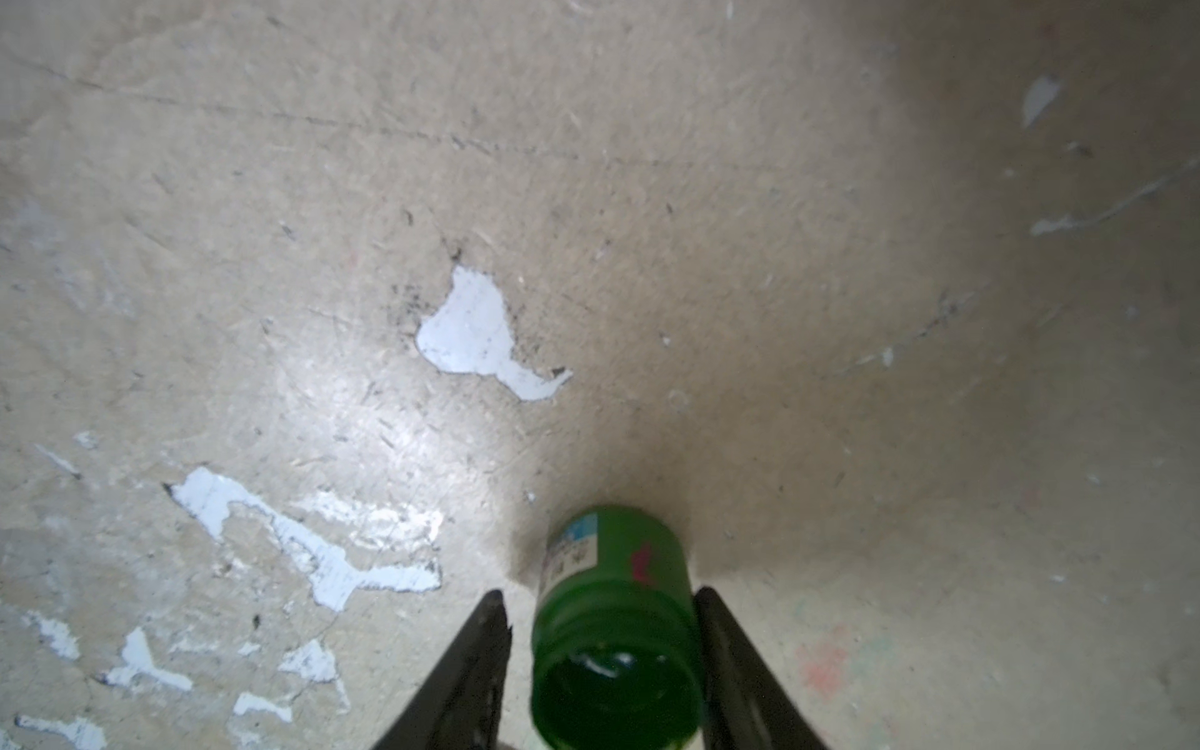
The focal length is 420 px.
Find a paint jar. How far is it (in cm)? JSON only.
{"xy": [619, 670], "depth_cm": 8.0}
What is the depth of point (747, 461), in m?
0.10
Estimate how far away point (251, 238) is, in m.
0.08
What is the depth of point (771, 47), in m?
0.07
